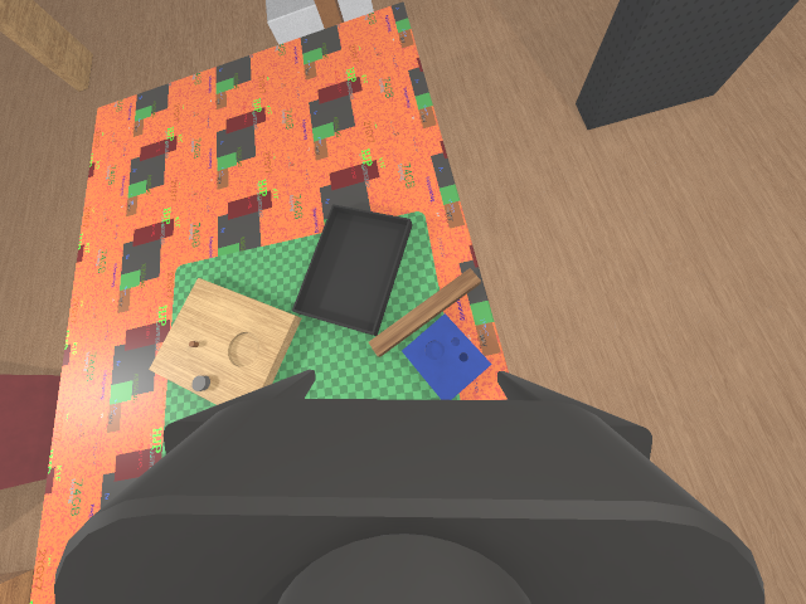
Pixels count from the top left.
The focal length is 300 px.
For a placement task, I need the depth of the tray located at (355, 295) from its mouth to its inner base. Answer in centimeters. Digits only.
1.7

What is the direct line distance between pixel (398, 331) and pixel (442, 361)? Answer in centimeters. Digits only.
7.2

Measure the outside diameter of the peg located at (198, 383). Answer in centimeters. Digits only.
2.2

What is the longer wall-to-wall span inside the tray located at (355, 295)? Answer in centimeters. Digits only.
17.6

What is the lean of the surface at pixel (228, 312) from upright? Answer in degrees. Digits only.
90

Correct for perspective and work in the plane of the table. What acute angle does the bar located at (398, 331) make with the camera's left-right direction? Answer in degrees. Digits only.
35

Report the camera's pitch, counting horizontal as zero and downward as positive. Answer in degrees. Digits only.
72

